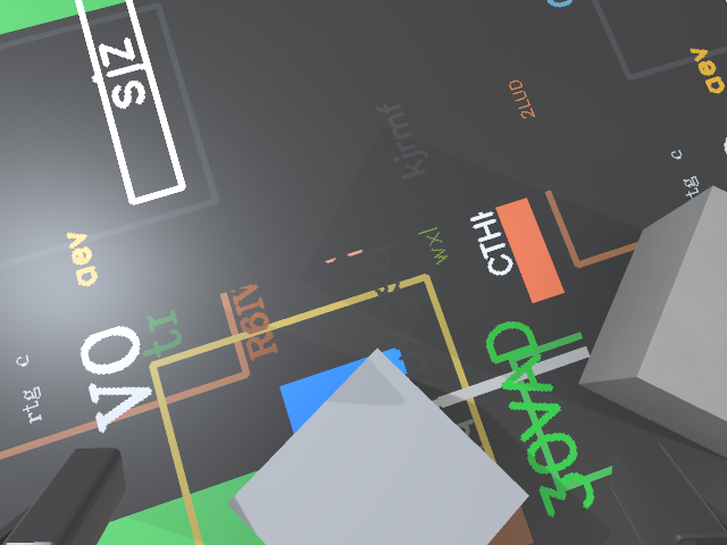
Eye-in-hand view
| the cube near (x=378, y=474) z-depth | 16 cm |
| the spot at pixel (x=30, y=53) distance to camera | 24 cm |
| camera depth of the spot at pixel (x=248, y=542) | 21 cm |
| real distance the spot at pixel (x=411, y=227) to the spot at pixel (x=306, y=329) | 5 cm |
| lens-to-spot at pixel (x=686, y=11) distance | 25 cm |
| estimated 3D distance, the spot at pixel (x=248, y=542) to the cube near (x=378, y=474) | 7 cm |
| distance camera to the spot at pixel (x=694, y=164) | 24 cm |
